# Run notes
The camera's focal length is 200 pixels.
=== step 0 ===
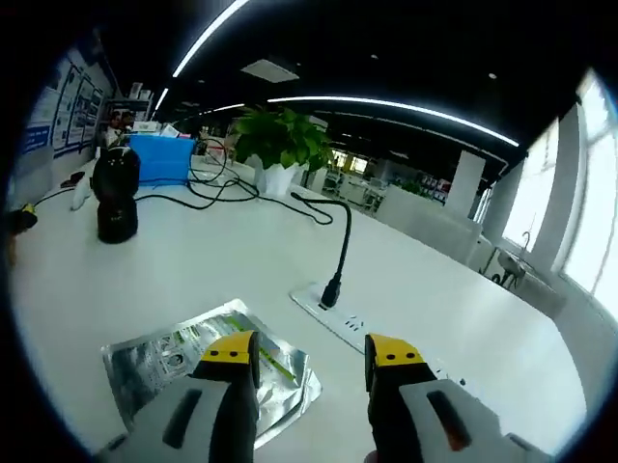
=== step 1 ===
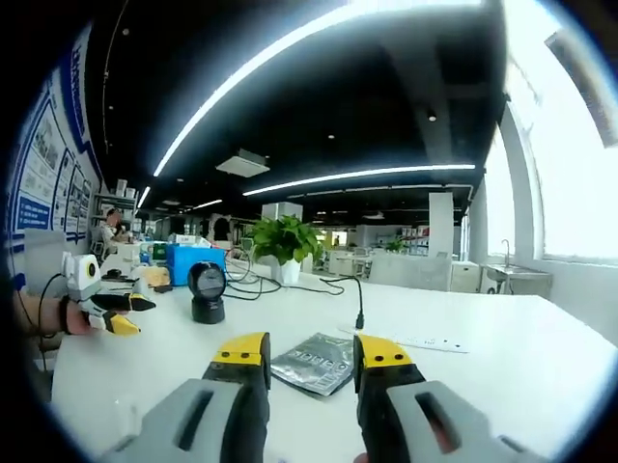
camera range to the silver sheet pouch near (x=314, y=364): 26.8 centimetres.
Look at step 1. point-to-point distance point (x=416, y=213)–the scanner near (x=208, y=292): 543.5 centimetres.
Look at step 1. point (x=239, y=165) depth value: 385.1 centimetres.
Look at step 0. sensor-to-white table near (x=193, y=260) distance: 23.2 centimetres.
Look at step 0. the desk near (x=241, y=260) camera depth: 27.1 centimetres.
